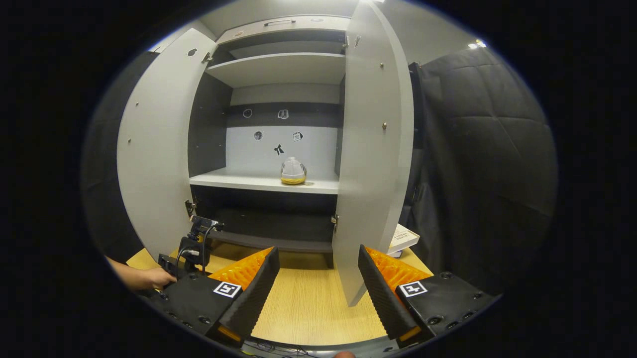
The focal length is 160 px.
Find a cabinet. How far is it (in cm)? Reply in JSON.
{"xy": [278, 69], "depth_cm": 41.6}
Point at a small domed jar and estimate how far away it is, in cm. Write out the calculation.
Location: (293, 171)
Endpoints: (281, 170), (306, 172)
Size in pixels = sqrt((306 - 281)**2 + (172 - 170)**2) = 25 px
Actual size ~ 6.6 cm
Depth = focal length * actual size / size in pixels = 160 * 6.6 / 25 = 42.2 cm
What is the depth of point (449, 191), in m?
0.680
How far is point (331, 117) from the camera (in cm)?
60.2
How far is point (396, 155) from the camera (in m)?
0.139
